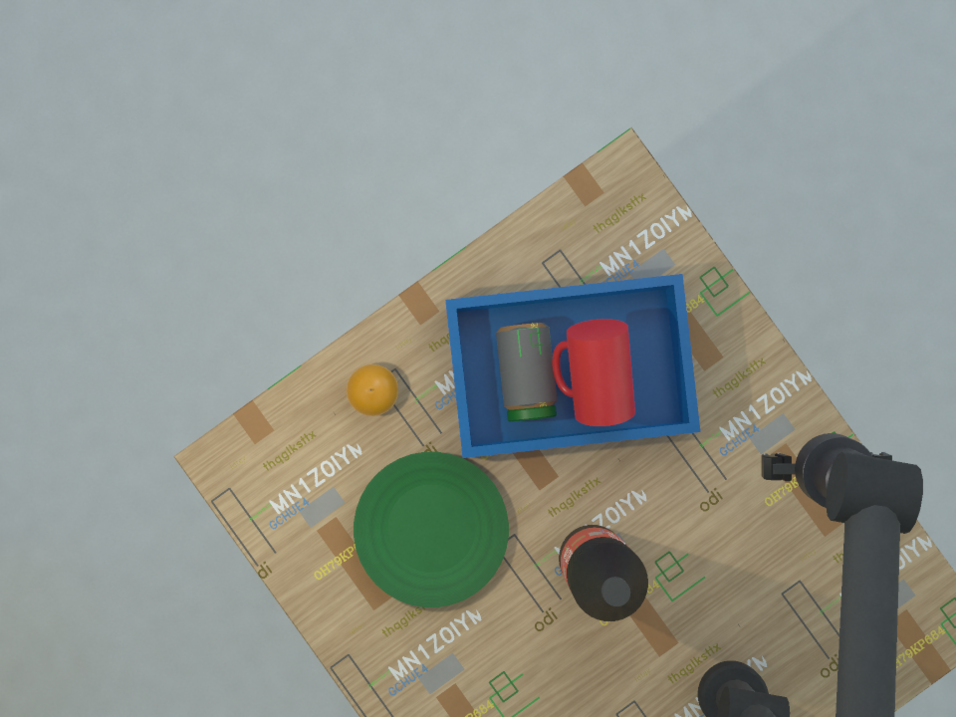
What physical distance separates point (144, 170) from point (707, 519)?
4.414 feet

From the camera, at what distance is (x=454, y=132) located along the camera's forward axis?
8.502 ft

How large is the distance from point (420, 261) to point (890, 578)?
1.465m

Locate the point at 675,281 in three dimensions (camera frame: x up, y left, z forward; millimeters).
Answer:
(97, -248, 1726)

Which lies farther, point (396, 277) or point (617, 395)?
point (396, 277)

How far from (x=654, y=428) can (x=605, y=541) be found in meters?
0.195

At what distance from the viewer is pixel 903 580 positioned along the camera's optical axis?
5.878 feet

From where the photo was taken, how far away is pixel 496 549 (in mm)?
1776

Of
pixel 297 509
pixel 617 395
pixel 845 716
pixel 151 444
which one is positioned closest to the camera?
pixel 845 716

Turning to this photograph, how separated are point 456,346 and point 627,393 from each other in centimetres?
22.2

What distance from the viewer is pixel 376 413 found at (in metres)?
1.753

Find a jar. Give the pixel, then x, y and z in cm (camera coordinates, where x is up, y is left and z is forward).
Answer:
(527,371), at (-1.7, -6.2, 172.6)

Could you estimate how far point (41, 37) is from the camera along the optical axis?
8.515 feet

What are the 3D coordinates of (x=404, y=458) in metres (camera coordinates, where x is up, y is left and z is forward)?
(-0.129, 0.095, 1.775)

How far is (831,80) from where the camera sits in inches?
102.16

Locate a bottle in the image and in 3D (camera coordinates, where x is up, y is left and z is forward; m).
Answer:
[602, 573], at (-0.237, -0.138, 1.515)

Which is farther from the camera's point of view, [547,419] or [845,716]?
[547,419]

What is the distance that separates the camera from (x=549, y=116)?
2.593 meters

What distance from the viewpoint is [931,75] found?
259.5 cm
